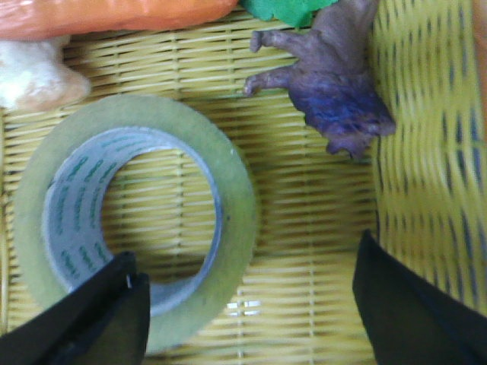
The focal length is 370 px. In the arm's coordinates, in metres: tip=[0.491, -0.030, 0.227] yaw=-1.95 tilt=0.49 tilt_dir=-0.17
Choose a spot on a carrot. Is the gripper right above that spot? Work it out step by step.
Carrot: at (26, 19)
Going straight down, the gripper lands at: (268, 251)
Error right in the image ≈ -0.097 m
Error up in the image ≈ 0.107 m
Image right, in the arm's axes = (cos(yaw), sin(yaw)) = (cos(-1.95), sin(-1.95)) = (-0.370, -0.929)
Image up, in the arm's axes = (-sin(yaw), cos(yaw)) = (0.929, -0.370)
Move = error right * image right + error up * image up = -0.097 * (-0.370, -0.929) + 0.107 * (0.929, -0.370) = (0.135, 0.051) m
Goal = tip + move = (0.491, -0.030) + (0.135, 0.051) = (0.626, 0.021) m
Distance to move = sqrt(0.135^2 + 0.051^2) = 0.144 m
Lined up (within 0.02 m)? 0.144 >= 0.02, so no
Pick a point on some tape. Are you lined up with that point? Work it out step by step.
Tape: at (59, 243)
Going straight down, the gripper lands at: (268, 251)
Error right in the image ≈ -0.093 m
Error up in the image ≈ 0.009 m
Image right, in the arm's axes = (cos(yaw), sin(yaw)) = (cos(-1.95), sin(-1.95)) = (-0.370, -0.929)
Image up, in the arm's axes = (-sin(yaw), cos(yaw)) = (0.929, -0.370)
Move = error right * image right + error up * image up = -0.093 * (-0.370, -0.929) + 0.009 * (0.929, -0.370) = (0.043, 0.083) m
Goal = tip + move = (0.491, -0.030) + (0.043, 0.083) = (0.534, 0.053) m
Distance to move = sqrt(0.043^2 + 0.083^2) = 0.093 m
Lined up (within 0.02 m)? 0.093 >= 0.02, so no
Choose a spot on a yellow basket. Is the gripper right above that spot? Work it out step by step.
Yellow basket: at (291, 313)
Going straight down, the gripper lands at: (268, 251)
Error right in the image ≈ 0.012 m
Error up in the image ≈ -0.034 m
Image right, in the arm's axes = (cos(yaw), sin(yaw)) = (cos(-1.95), sin(-1.95)) = (-0.370, -0.929)
Image up, in the arm's axes = (-sin(yaw), cos(yaw)) = (0.929, -0.370)
Move = error right * image right + error up * image up = 0.012 * (-0.370, -0.929) + (-0.034) * (0.929, -0.370) = (-0.036, 0.001) m
Goal = tip + move = (0.491, -0.030) + (-0.036, 0.001) = (0.455, -0.029) m
Distance to move = sqrt((-0.036)^2 + 0.001^2) = 0.036 m
Lined up (within 0.02 m)? 0.036 >= 0.02, so no
